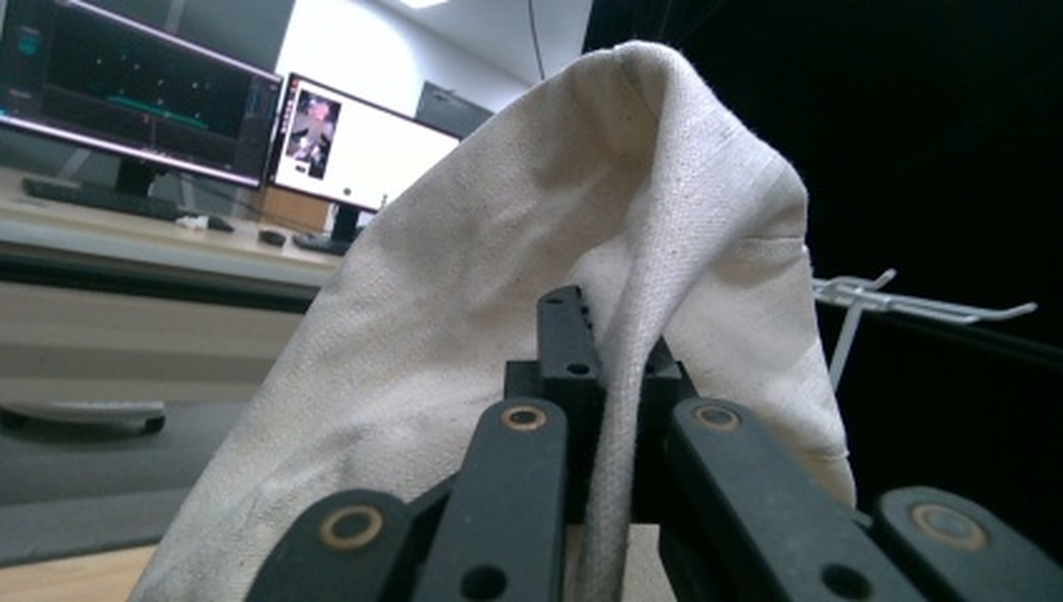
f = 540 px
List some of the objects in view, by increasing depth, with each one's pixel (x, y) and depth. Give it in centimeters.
black keyboard: [83, 194], 135.5 cm
black computer monitor: [78, 73], 137.0 cm
black keyboard: [314, 242], 173.9 cm
black computer monitor: [349, 151], 183.1 cm

